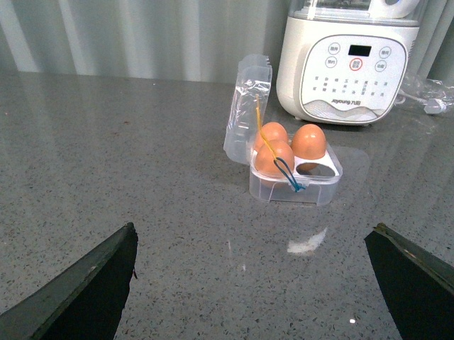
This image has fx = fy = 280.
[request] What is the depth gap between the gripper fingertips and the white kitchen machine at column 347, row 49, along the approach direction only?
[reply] 38 cm.
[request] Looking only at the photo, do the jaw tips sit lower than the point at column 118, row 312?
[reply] No.
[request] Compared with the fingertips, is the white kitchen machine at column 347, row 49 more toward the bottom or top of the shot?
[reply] Top.
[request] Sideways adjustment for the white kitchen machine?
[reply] 17 cm to the right.
